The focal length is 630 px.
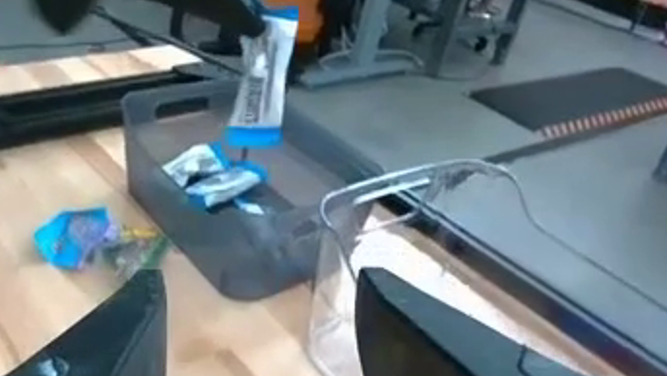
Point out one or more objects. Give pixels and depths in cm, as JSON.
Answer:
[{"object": "blue-and-white candy", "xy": [260, 88], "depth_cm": 37.8}, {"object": "dark bin", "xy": [241, 249], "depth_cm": 42.0}]

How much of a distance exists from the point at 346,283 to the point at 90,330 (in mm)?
419

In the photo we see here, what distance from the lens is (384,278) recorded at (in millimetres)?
105

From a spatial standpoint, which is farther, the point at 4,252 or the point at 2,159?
the point at 2,159

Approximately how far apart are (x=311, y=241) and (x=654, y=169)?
114.01 inches

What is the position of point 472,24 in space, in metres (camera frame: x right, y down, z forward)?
(0.732, -0.892, 3.630)

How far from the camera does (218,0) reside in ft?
1.084

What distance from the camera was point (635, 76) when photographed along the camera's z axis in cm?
403.2

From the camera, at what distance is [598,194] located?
2682mm

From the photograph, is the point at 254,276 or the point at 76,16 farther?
the point at 254,276

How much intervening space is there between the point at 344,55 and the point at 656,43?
267.8 cm

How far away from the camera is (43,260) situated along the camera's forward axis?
430mm

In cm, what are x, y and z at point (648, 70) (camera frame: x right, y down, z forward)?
(186.7, -70.8, 420.1)

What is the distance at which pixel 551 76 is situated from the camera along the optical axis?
3756 millimetres

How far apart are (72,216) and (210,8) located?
21.7 centimetres

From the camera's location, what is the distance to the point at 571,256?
2.238 m

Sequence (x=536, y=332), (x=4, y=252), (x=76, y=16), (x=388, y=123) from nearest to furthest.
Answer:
(x=76, y=16) < (x=4, y=252) < (x=536, y=332) < (x=388, y=123)

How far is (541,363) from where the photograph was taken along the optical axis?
7.7 centimetres
